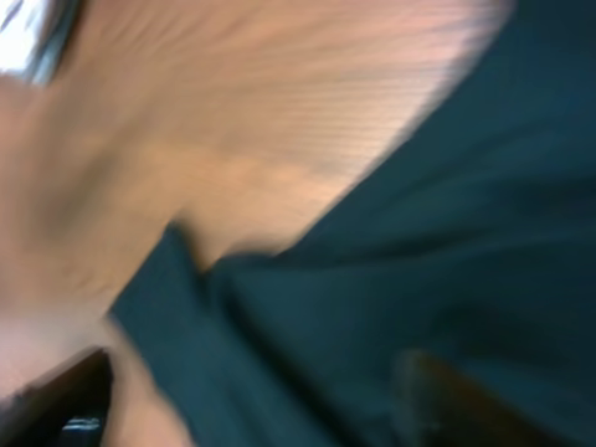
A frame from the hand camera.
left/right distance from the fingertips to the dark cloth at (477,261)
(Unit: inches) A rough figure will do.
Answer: 6 in to the right
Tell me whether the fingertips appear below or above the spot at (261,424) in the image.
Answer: above
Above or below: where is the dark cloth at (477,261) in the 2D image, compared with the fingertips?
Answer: above
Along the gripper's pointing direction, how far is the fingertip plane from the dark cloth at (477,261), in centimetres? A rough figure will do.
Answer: about 16 cm
